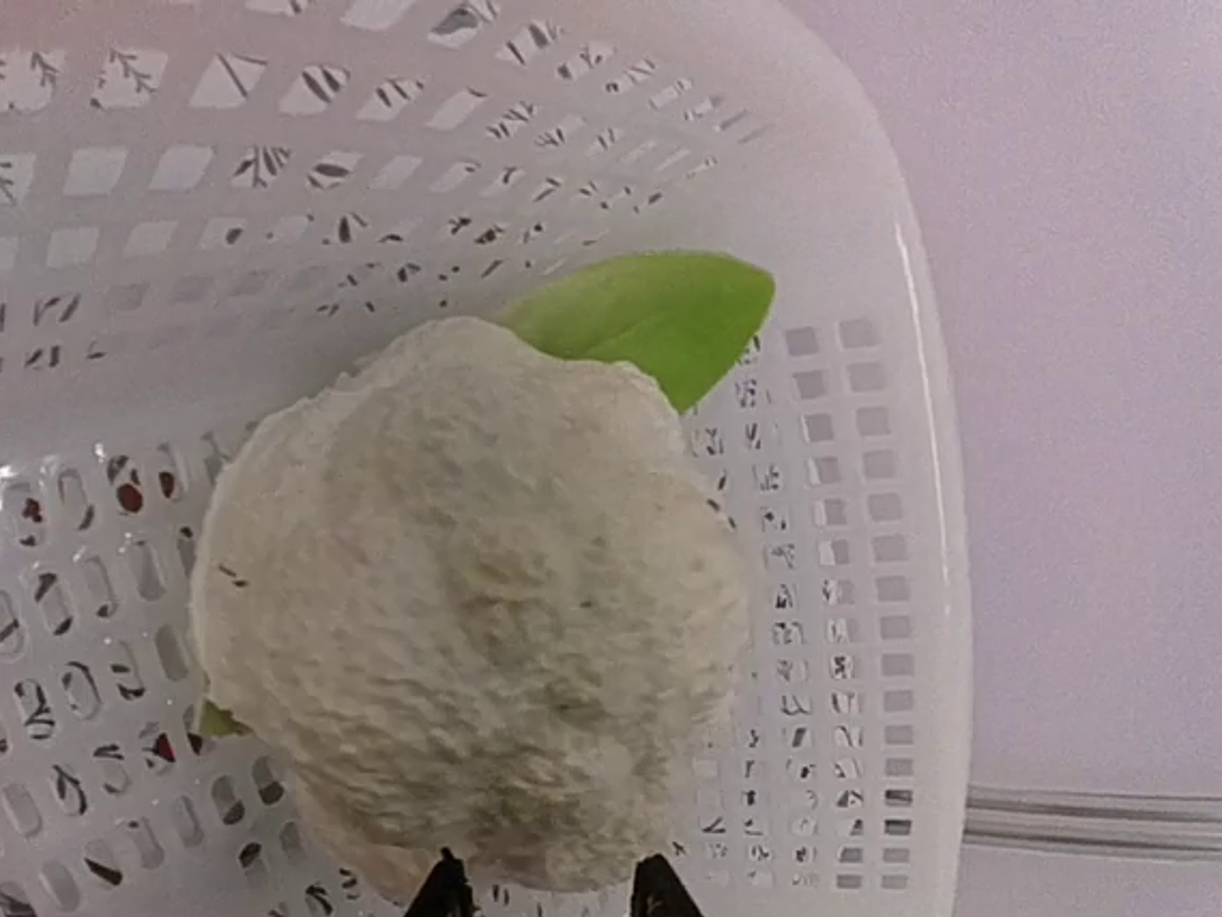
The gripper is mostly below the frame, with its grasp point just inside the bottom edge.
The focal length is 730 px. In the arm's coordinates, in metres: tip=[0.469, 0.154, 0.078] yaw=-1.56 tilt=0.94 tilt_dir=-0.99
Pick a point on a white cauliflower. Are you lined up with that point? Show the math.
White cauliflower: pixel (473, 595)
Where the gripper would land if lowered straight down: (529, 877)
Error right in the picture ≈ -0.006 m
Error up in the picture ≈ 0.042 m
Picture right, in the arm's axes = (cos(yaw), sin(yaw)) = (cos(-1.56), sin(-1.56)) = (0.011, -1.000)
Picture up, in the arm's axes = (-sin(yaw), cos(yaw)) = (1.000, 0.011)
Move = error right × picture right + error up × picture up = -0.006 × (0.011, -1.000) + 0.042 × (1.000, 0.011) = (0.042, 0.006) m
Target = tip + move = (0.469, 0.154) + (0.042, 0.006) = (0.511, 0.160) m
Distance to move = √(0.042² + 0.006²) = 0.042 m
Lined up (within 0.02 m)? 0.042 ≥ 0.02, so no
